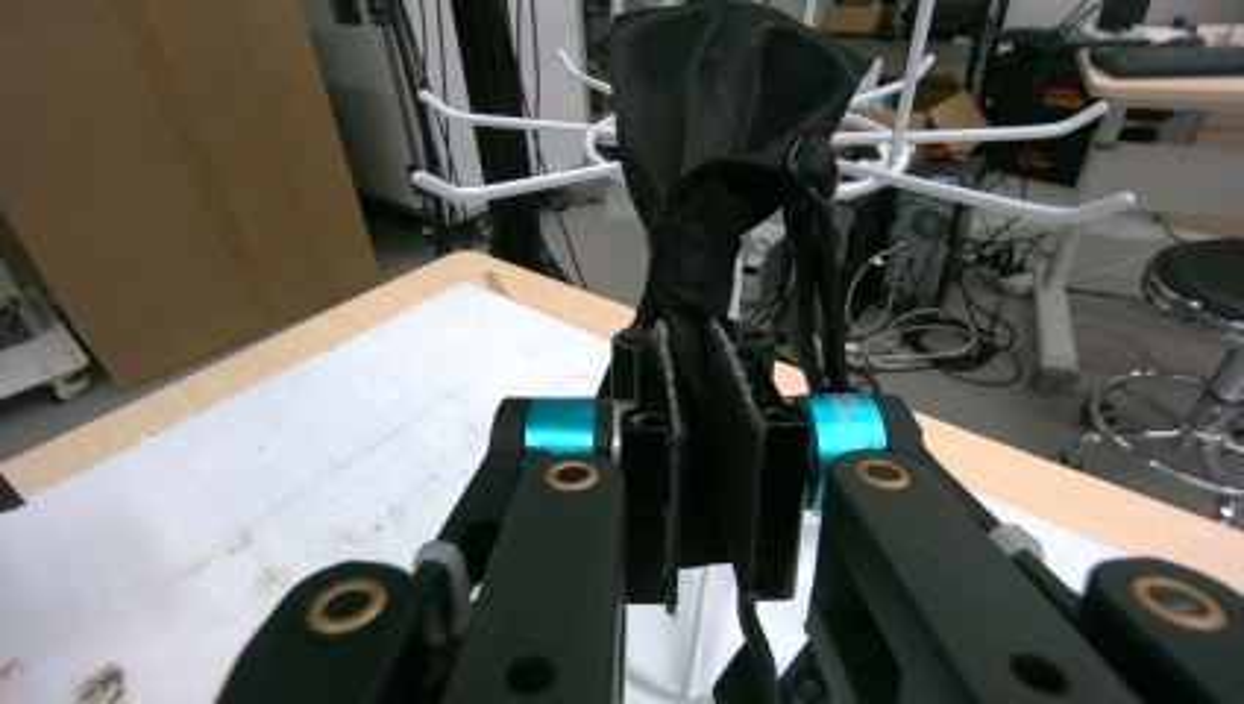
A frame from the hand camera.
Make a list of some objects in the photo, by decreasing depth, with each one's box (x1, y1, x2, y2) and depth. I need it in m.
large cardboard box: [854, 73, 989, 158], 2.377 m
large cardboard box: [0, 0, 378, 387], 1.573 m
black computer tower: [880, 155, 986, 311], 1.526 m
black computer tower: [833, 188, 895, 320], 1.491 m
wooden desk: [1033, 53, 1244, 387], 1.391 m
black keyboard: [1088, 44, 1244, 79], 1.059 m
black stool: [1068, 241, 1244, 522], 0.902 m
wooden desk: [0, 255, 1244, 593], 0.333 m

